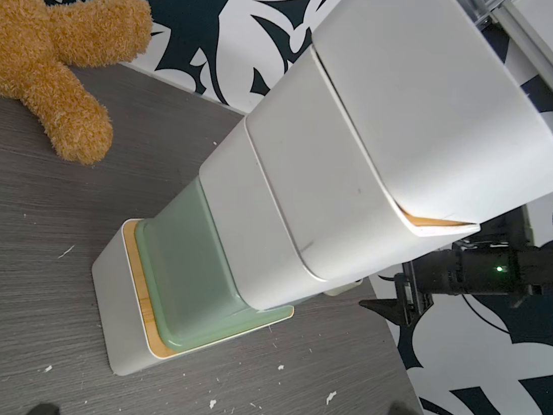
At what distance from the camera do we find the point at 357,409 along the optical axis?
1.918ft

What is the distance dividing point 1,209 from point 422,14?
38.7 cm

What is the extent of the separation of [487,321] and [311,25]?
2.165 feet

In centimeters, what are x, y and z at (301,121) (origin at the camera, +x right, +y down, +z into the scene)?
(1.2, -4.6, 20.8)

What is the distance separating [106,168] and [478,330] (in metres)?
0.778

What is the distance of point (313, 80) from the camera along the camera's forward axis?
0.671 feet

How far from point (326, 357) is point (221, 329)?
37.2 cm

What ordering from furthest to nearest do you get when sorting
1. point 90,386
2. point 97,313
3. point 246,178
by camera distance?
point 97,313, point 90,386, point 246,178

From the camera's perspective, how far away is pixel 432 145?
0.167m

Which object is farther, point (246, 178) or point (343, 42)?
point (246, 178)

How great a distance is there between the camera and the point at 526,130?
0.496ft

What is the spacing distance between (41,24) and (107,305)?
0.305 meters

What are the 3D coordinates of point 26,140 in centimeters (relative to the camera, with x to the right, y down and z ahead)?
(-30.3, -7.7, 36.8)

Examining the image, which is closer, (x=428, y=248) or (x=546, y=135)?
(x=546, y=135)

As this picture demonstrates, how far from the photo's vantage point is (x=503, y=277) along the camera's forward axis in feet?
1.496

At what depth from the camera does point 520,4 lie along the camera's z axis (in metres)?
0.816

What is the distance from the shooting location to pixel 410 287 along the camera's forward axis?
51.7 cm

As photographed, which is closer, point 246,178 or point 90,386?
point 246,178

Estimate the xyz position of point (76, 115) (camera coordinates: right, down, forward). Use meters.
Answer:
(-0.216, -0.093, 0.337)

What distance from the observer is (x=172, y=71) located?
25.82 inches

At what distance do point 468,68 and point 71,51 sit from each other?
1.321ft

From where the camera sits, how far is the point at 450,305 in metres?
0.807

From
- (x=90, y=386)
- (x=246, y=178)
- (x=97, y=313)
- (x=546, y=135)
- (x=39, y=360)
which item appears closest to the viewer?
(x=546, y=135)
